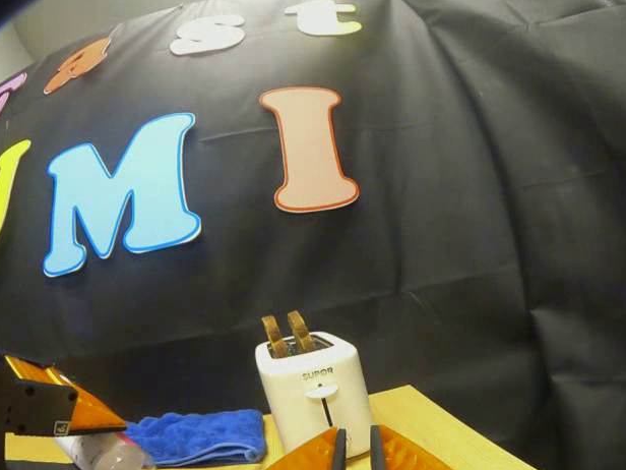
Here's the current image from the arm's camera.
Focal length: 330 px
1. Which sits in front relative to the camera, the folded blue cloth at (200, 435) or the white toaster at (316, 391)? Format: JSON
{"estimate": "white toaster"}
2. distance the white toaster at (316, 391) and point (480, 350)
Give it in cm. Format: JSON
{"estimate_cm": 35}
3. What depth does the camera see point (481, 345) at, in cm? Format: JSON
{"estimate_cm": 49}
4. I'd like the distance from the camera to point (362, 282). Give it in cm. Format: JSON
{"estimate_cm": 56}
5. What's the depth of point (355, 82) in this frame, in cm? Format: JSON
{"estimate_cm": 69}
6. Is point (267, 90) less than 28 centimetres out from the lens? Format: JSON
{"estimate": false}
